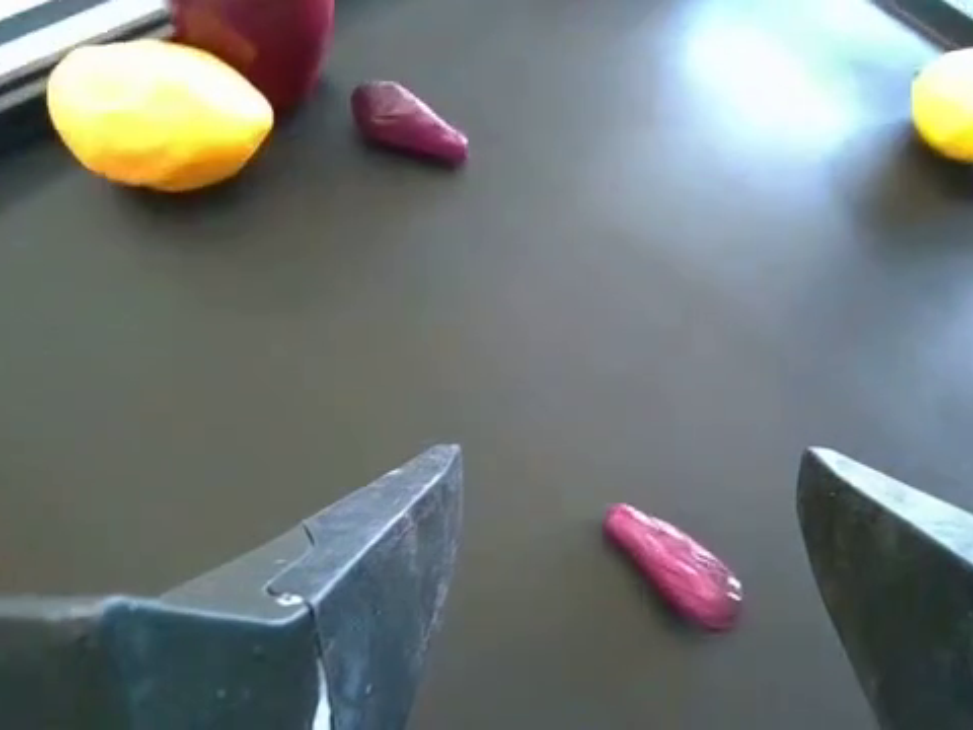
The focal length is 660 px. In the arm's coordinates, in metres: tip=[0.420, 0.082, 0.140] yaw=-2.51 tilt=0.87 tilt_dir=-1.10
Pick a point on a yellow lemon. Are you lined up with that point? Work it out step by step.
Yellow lemon: pixel (163, 120)
Spot straight below the gripper: (522, 623)
Offset right in the image: about -0.151 m
Offset up in the image: about 0.171 m
Image right, in the arm's axes = (cos(yaw), sin(yaw)) = (cos(-2.51), sin(-2.51)) = (-0.807, -0.590)
Image up, in the arm's axes = (-sin(yaw), cos(yaw)) = (0.590, -0.807)
Move = offset right * image right + offset up * image up = -0.151 * (-0.807, -0.590) + 0.171 * (0.590, -0.807) = (0.223, -0.049) m
New position = tip + move = (0.420, 0.082) + (0.223, -0.049) = (0.643, 0.033) m
Distance to move = sqrt(0.223^2 + (-0.049)^2) = 0.228 m
Lined up (within 0.02 m)? 0.228 >= 0.02, so no
